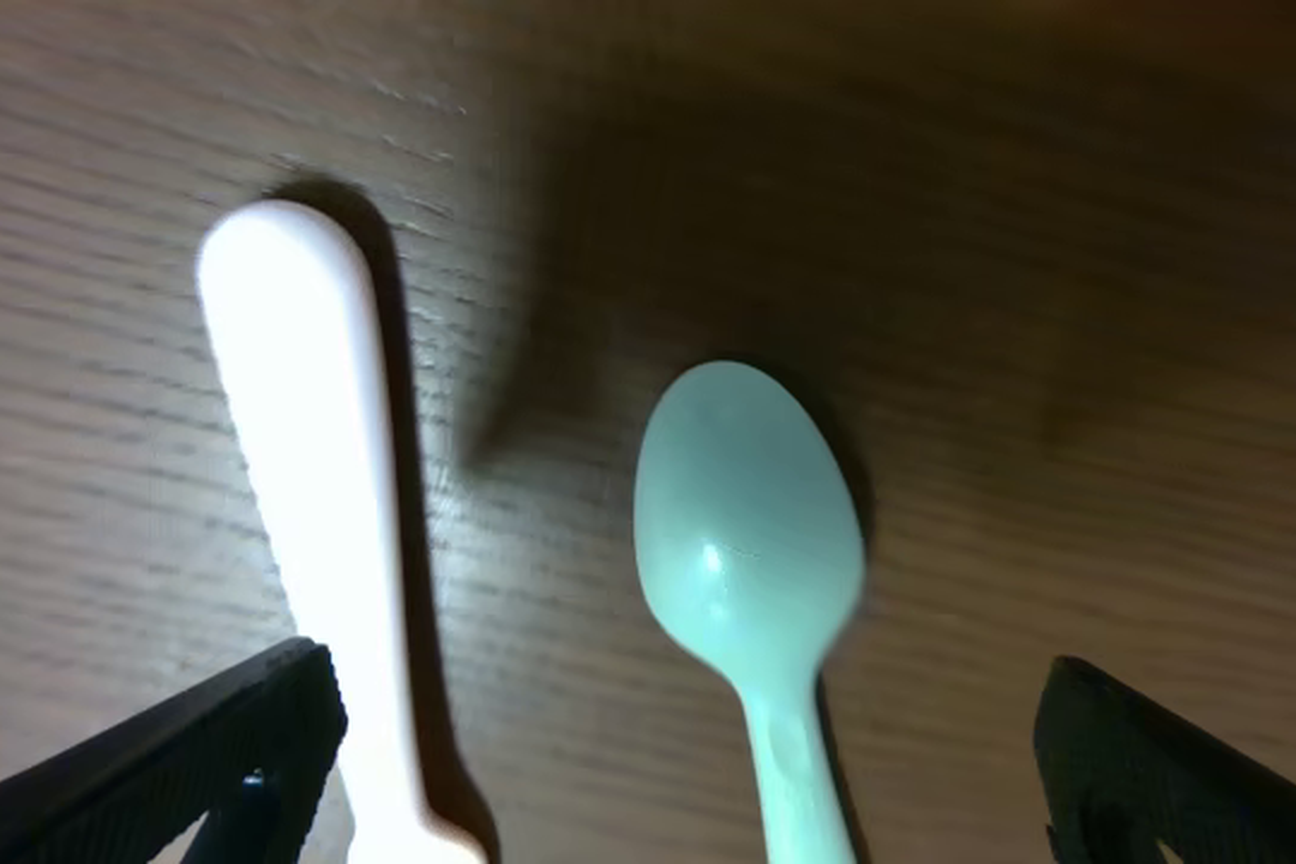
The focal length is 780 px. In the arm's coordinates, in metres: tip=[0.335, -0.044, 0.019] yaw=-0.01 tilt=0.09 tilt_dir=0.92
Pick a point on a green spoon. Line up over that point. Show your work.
Green spoon: pixel (750, 550)
Going straight down, the gripper lands at: (668, 606)
Error right in the picture ≈ 0.012 m
Error up in the picture ≈ 0.010 m
Picture right, in the arm's axes = (cos(yaw), sin(yaw)) = (cos(-0.01), sin(-0.01)) = (1.000, -0.010)
Picture up, in the arm's axes = (-sin(yaw), cos(yaw)) = (0.010, 1.000)
Move = error right × picture right + error up × picture up = 0.012 × (1.000, -0.010) + 0.010 × (0.010, 1.000) = (0.012, 0.010) m
Goal = tip + move = (0.335, -0.044) + (0.012, 0.010) = (0.347, -0.034) m
Distance to move = √(0.012² + 0.010²) = 0.016 m
Lined up to begin with (within 0.02 m)? 0.016 < 0.02, so yes
